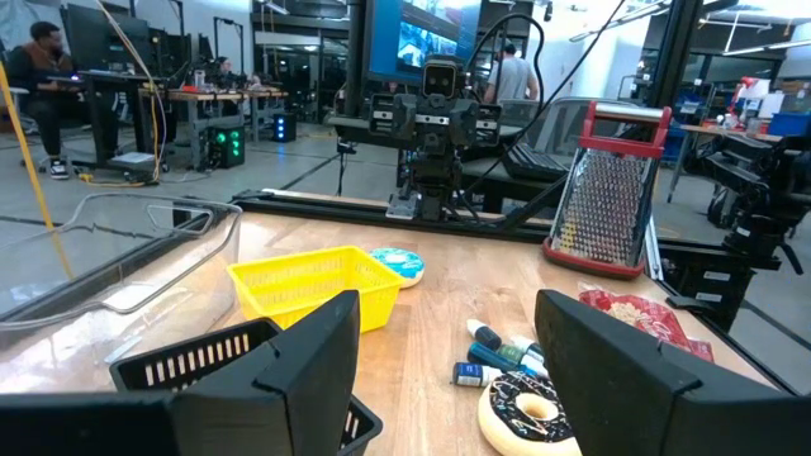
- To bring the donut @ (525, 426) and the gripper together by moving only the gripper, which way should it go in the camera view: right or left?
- Right.
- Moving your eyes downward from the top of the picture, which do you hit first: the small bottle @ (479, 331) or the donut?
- The small bottle.
